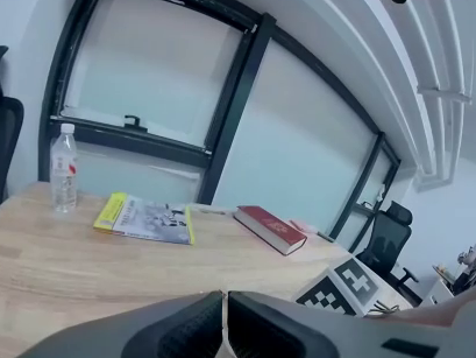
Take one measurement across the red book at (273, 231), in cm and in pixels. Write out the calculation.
Physical size ≈ 28.0 cm
Endpoints: (237, 208), (298, 247)
Apparent size = sqrt((298 - 237)^2 + (247 - 208)^2) = 72 px
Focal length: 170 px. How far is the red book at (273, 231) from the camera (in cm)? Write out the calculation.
Distance from the camera = focal length * physical size / apparent size = 170 * 28.0 / 72 = 66.1 cm
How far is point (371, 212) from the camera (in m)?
2.192
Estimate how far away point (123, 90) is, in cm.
72.2
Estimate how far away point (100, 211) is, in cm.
45.4
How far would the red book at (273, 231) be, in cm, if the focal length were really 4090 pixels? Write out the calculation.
Distance from the camera = focal length * physical size / apparent size = 4090 * 28.0 / 72 = 1590.6 cm
